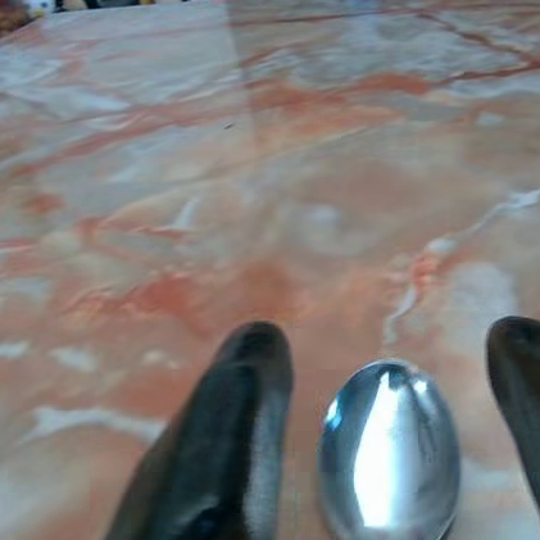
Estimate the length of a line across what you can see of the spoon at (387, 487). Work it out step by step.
Physical size: about 3.7 cm
Edges: (317, 487), (459, 487)
Apparent size = 459 - 317 = 142 px
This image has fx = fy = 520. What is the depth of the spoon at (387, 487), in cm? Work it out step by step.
Depth = focal length * physical size / apparent size = 520 * 3.7 / 142 = 13.5 cm
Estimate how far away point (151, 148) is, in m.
0.325
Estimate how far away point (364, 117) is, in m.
0.333
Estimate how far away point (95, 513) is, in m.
0.144
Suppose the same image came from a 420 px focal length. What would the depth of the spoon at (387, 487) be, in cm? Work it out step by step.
Depth = focal length * physical size / apparent size = 420 * 3.7 / 142 = 10.9 cm
